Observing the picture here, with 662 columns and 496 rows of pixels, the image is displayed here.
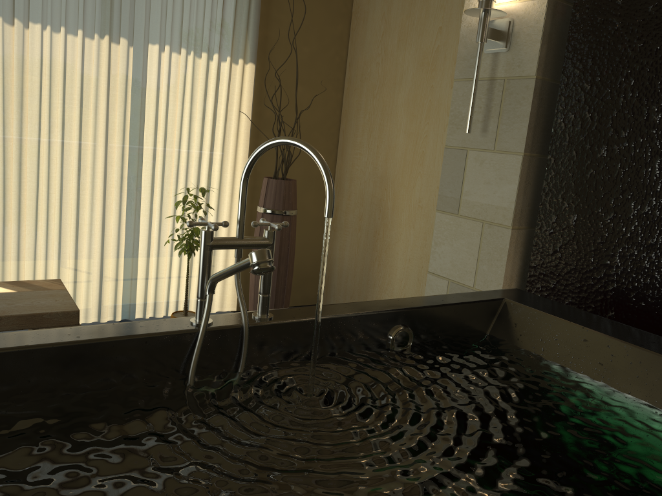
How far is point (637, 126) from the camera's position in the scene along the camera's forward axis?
6.51ft

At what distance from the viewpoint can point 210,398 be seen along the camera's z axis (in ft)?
4.05

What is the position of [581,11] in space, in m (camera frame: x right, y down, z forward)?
(0.94, -0.86, 2.16)

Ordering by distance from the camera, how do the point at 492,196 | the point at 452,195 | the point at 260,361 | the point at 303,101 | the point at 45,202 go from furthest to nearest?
the point at 303,101
the point at 45,202
the point at 452,195
the point at 492,196
the point at 260,361

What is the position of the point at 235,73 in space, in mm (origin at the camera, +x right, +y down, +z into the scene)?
(-582, -1010, 3500)

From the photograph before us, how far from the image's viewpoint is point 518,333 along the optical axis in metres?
1.81

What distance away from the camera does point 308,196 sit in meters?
4.01

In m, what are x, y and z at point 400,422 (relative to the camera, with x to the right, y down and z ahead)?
(0.15, 0.39, 1.23)

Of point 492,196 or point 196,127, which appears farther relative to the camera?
point 196,127

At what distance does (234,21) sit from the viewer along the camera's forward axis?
11.3ft

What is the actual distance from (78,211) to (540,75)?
8.06 ft

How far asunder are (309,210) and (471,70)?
1747mm

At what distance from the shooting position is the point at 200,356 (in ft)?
4.40

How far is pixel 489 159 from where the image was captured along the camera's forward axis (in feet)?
8.23

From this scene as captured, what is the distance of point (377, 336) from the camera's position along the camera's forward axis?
1.63m

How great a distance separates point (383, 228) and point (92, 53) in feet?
6.38

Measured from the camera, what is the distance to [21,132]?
295 cm

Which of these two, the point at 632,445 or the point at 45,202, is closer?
the point at 632,445

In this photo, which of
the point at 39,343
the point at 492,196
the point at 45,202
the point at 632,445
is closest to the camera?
the point at 39,343

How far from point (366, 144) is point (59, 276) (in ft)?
6.62

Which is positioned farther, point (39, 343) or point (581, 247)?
point (581, 247)

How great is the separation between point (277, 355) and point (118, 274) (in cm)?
220

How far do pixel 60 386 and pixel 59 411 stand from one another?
3.0 inches
